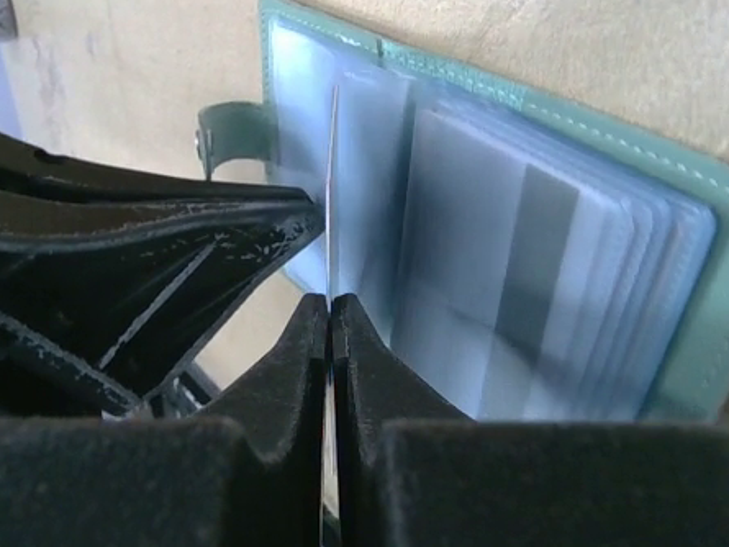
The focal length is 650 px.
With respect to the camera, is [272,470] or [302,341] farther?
[302,341]

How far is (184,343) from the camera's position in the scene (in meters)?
0.195

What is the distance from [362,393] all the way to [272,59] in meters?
0.145

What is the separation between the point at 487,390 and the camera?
16.1 centimetres

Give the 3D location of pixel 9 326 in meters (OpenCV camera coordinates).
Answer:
(-0.087, 0.013, 0.153)

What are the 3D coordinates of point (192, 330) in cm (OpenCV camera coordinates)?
(-5.2, 1.7, 19.5)

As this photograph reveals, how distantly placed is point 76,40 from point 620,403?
39.2 centimetres

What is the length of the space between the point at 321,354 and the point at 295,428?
0.032 meters

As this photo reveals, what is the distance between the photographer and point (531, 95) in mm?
133

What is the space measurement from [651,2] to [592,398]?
0.251 ft

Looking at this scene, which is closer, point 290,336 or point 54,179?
point 290,336

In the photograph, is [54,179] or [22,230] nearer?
[22,230]

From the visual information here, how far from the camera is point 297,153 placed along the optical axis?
0.680 feet

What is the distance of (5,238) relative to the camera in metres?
0.140

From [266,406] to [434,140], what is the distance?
8.5cm

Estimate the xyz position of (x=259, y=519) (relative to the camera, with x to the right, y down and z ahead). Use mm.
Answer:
(-7, 17, 46)

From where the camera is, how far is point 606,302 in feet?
0.408

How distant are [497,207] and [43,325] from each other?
11.8 cm

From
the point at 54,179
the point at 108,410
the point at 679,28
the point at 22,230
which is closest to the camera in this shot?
the point at 679,28

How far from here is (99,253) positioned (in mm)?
162

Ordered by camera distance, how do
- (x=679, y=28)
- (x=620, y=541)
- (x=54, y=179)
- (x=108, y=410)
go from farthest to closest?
(x=108, y=410) → (x=54, y=179) → (x=679, y=28) → (x=620, y=541)

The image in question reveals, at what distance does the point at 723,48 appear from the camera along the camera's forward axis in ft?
0.335

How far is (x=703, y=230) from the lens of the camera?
0.353 ft
